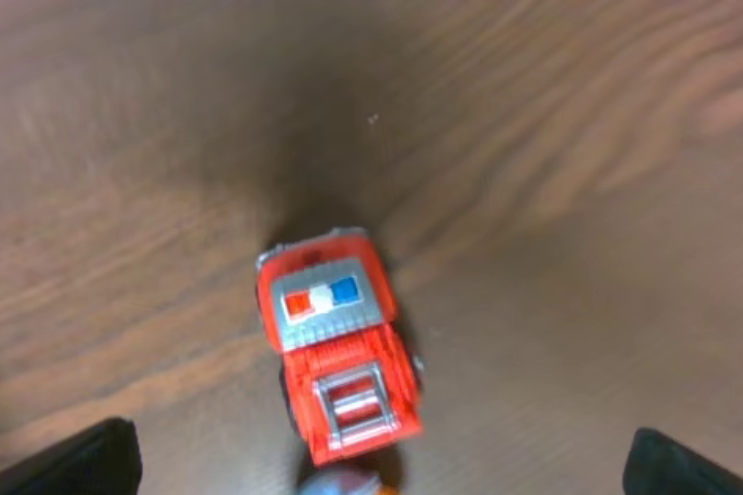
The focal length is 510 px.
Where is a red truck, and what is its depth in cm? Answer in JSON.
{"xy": [325, 295], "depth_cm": 19.4}
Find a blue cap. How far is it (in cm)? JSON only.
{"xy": [339, 491], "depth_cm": 22.0}
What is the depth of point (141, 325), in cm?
26.0
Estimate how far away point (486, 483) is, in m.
0.26
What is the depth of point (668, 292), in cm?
27.1
